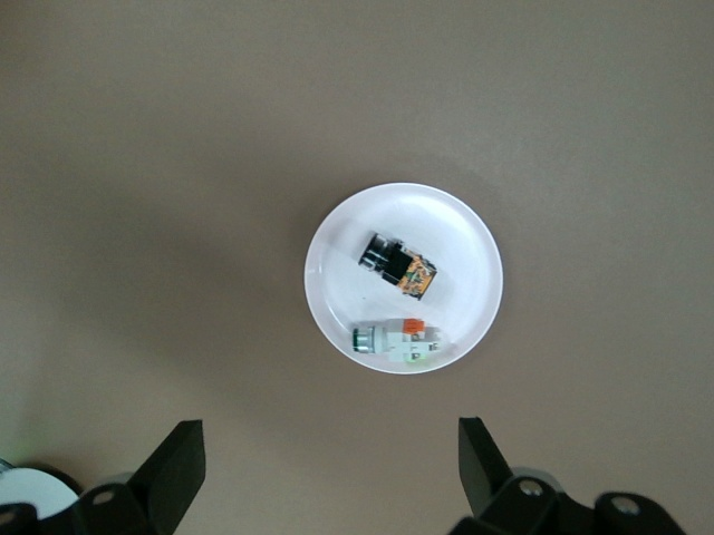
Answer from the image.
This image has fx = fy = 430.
Question: How far forward of the tool tip is the white plate at 348,295, along the tool axis?
Answer: The white plate at 348,295: 10.5 inches.

Question: What's the vertical misalignment between the gripper heading and the white plate at 348,295, seen in the wrist cam?
Answer: The white plate at 348,295 is 0.1 inches up.

Question: Side offset from my fingertips to the white plate at 348,295?
Answer: Around 0.1 inches right.

